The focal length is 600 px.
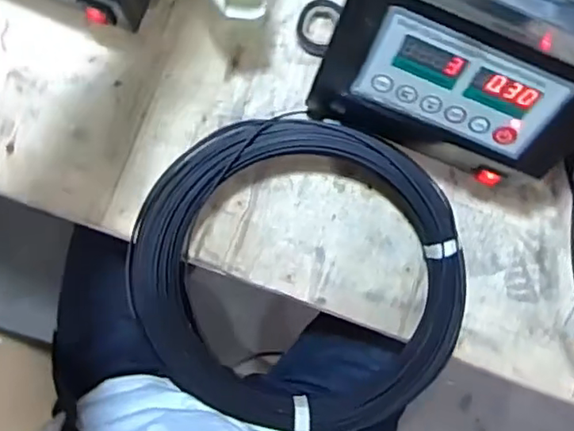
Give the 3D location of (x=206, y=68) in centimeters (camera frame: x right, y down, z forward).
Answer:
(-8.2, -15.0, 61.6)

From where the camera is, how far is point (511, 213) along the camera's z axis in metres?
0.632

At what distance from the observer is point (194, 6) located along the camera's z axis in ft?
2.029

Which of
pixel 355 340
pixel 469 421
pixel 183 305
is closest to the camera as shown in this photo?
pixel 183 305

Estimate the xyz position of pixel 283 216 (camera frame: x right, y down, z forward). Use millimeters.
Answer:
(-4, 1, 618)

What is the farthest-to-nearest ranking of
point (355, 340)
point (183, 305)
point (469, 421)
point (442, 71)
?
1. point (469, 421)
2. point (355, 340)
3. point (183, 305)
4. point (442, 71)

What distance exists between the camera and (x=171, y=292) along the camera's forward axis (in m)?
0.572

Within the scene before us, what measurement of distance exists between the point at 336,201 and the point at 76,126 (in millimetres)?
272

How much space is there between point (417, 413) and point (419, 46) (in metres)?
1.110

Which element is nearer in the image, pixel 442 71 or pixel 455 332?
pixel 442 71

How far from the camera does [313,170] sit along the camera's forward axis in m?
0.616

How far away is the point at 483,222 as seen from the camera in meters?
0.630

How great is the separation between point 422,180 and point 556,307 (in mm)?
215

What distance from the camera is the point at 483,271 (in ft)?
2.048

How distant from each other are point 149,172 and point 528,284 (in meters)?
0.411

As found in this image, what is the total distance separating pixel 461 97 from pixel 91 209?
370mm

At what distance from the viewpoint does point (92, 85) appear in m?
0.609

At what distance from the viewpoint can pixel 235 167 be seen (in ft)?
1.828

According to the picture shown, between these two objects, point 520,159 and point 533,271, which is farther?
point 533,271

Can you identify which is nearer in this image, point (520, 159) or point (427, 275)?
point (520, 159)

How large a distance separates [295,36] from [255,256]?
22.9cm

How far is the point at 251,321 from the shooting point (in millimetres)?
1341

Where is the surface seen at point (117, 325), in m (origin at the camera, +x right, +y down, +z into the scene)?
(-0.189, 0.122, 0.673)
